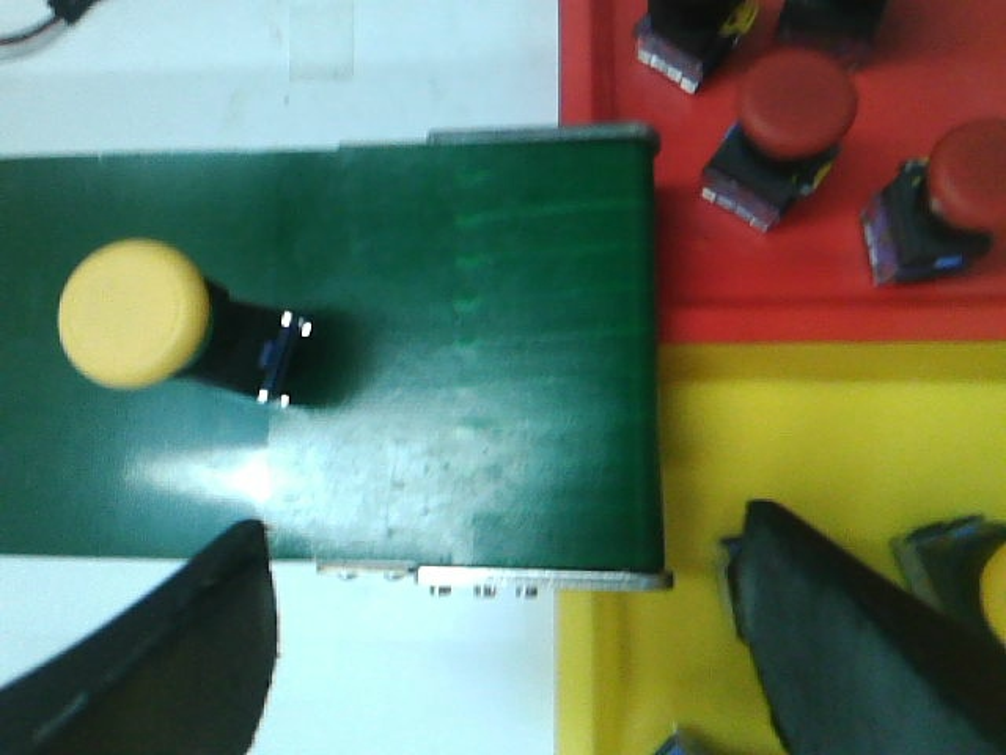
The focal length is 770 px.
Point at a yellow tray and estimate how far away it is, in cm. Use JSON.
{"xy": [877, 439], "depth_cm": 30.4}
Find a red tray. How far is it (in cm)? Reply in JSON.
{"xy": [794, 282], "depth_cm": 31.4}
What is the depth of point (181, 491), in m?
0.260
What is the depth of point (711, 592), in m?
0.302
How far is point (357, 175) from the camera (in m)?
0.271
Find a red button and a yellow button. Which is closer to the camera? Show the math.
Red button: at (797, 98), depth ≈ 25.3 cm
Yellow button: at (134, 302), depth ≈ 19.7 cm
Compare the depths: 19.7 < 25.3
Answer: yellow button
